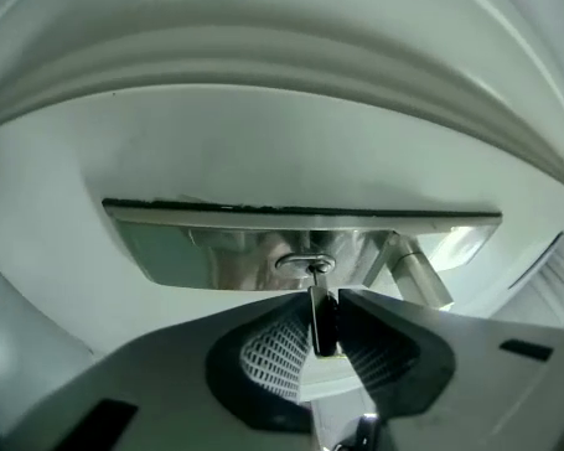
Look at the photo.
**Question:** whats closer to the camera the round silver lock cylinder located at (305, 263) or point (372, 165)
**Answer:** point (372, 165)

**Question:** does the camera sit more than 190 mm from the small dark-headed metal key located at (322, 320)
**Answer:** no

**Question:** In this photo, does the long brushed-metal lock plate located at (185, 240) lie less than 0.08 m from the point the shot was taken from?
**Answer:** no

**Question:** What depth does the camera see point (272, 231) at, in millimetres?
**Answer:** around 102 mm

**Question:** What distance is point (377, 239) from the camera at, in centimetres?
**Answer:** around 10.5 cm

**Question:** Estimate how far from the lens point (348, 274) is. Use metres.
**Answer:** around 0.122 m

